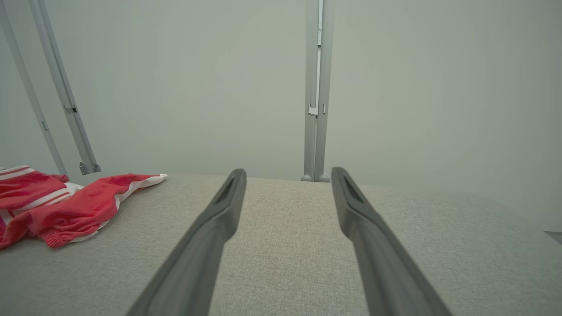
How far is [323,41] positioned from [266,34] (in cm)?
17.8

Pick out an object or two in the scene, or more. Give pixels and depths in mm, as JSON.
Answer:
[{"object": "garment", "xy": [57, 206], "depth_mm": 317}]

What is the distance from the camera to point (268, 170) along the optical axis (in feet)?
2.761

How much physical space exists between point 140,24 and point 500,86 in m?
1.163

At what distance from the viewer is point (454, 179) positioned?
2.389 ft

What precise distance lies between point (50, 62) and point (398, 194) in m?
1.289

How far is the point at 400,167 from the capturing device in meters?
0.750

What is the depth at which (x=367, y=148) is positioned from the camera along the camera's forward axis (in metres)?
0.748

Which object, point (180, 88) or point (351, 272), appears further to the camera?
point (180, 88)

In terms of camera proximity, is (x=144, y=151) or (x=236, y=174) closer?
(x=236, y=174)

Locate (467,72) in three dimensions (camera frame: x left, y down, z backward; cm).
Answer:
(-54.4, -24.9, -61.1)

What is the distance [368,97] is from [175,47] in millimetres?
671

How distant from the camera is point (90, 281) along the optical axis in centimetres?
26.1

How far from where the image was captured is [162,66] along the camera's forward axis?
30.23 inches

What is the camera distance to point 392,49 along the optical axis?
0.629 meters

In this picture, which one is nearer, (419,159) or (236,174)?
(236,174)

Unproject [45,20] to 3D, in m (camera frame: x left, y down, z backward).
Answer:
(0.889, -0.520, -0.752)

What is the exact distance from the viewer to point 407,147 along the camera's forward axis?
2.364 ft
